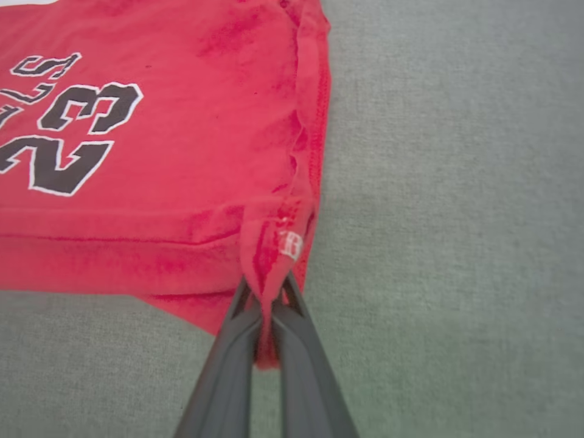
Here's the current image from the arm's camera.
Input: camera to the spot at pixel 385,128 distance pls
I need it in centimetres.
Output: 20 centimetres
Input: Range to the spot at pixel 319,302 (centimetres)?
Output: 16 centimetres
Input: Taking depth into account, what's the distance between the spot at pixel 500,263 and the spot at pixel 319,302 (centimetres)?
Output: 10 centimetres
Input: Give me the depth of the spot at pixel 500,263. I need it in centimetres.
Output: 17 centimetres
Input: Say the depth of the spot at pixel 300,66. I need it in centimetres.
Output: 19 centimetres
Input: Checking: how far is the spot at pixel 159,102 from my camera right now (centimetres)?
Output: 19 centimetres
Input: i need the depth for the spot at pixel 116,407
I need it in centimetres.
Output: 15 centimetres
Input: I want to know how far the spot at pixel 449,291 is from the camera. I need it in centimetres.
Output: 16 centimetres
